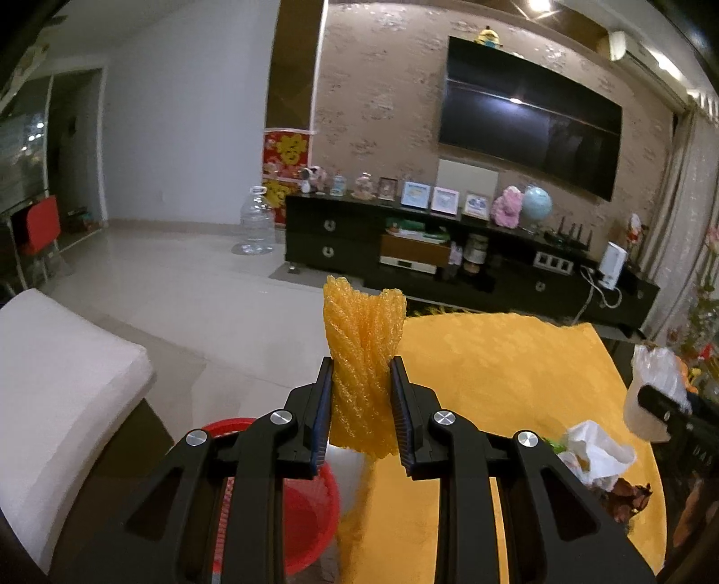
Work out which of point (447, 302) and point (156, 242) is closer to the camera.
Point (447, 302).
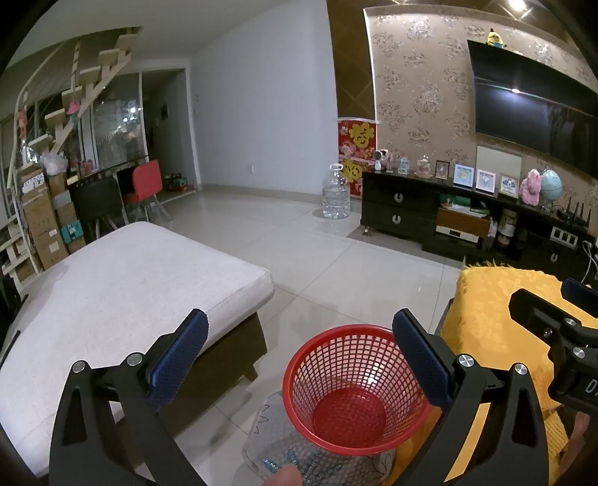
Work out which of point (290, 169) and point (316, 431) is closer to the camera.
Point (316, 431).
